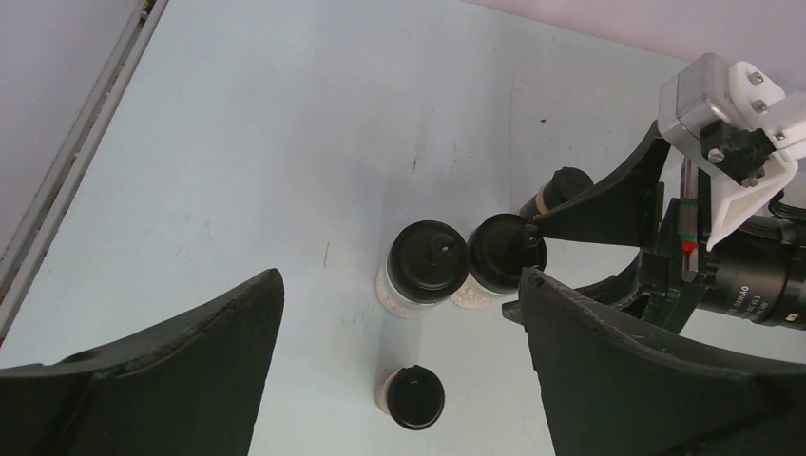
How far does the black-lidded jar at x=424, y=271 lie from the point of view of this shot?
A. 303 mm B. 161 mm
A.
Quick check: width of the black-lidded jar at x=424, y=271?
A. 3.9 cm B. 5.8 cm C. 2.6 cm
B.
